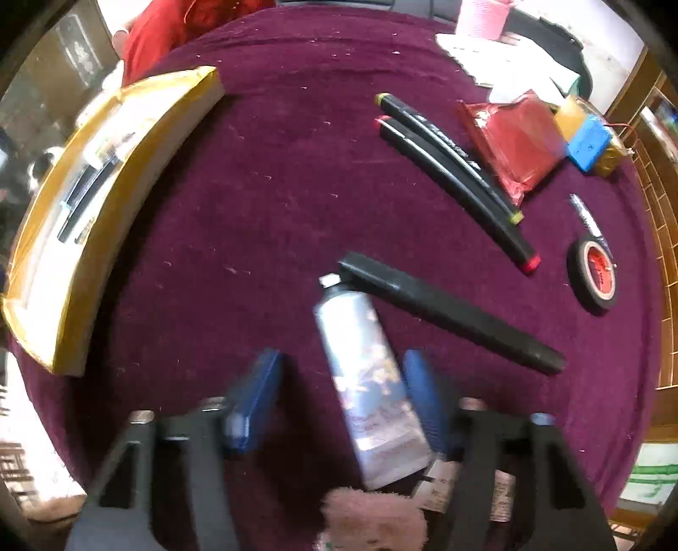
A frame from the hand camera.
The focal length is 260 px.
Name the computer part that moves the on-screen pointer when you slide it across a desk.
A mouse
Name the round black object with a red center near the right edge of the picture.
A roll of tape
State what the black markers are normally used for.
Writing or drawing
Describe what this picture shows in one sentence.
A gripper reaches toward a silver tube on a dark purple cloth, with black markers, a roll of tape, a red packet and a yellow-edged box around it.
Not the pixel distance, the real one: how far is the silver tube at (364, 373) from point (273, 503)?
Roughly 9.0 cm.
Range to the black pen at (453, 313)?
Looks like 11.8 cm.
